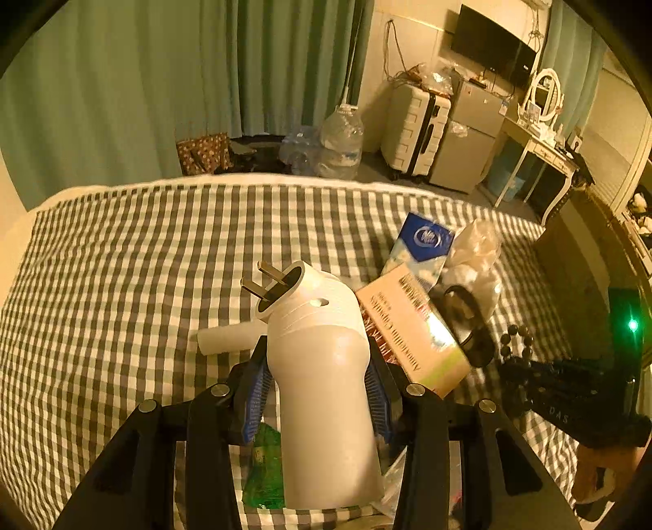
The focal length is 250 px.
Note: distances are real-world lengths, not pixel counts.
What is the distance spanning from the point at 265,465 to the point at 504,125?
7.253 ft

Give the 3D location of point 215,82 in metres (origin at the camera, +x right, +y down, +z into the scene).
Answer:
(-0.637, -1.251, 1.135)

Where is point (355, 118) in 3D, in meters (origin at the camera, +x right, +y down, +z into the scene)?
(0.210, -0.857, 1.126)

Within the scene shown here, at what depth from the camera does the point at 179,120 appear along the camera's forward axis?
96.9 cm

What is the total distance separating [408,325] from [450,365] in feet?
0.145

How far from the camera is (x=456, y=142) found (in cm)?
121.0

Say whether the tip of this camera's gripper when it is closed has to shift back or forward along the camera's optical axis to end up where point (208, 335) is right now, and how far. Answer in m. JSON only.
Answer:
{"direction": "forward", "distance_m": 0.051}

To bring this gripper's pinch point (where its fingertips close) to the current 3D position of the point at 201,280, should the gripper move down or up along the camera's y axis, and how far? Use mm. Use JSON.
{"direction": "up", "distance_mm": 34}

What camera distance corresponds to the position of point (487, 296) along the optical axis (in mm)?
192

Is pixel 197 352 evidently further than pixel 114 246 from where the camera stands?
No

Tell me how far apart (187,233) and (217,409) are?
21.7 centimetres

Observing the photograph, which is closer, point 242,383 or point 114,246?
point 242,383

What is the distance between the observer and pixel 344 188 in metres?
0.291

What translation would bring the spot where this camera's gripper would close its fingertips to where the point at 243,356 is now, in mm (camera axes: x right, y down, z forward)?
(-55, 24, 49)

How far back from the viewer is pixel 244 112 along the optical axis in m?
1.477

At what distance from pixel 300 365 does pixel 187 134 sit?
150.1cm

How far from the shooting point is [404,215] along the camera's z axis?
0.914 feet

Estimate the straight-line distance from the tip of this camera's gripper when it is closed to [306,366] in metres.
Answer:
0.047

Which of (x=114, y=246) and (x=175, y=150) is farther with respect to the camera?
(x=175, y=150)

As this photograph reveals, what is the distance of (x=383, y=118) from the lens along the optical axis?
1.481 metres

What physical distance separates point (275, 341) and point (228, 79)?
6.142 ft

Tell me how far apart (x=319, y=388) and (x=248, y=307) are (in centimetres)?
13.5

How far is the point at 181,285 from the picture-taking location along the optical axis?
0.205m

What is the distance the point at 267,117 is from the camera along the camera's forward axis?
1.550 metres

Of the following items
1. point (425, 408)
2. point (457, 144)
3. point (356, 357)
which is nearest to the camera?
point (425, 408)

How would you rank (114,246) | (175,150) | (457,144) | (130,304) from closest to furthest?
1. (130,304)
2. (114,246)
3. (175,150)
4. (457,144)

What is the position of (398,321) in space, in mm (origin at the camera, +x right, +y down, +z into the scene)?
(56, 28, 161)
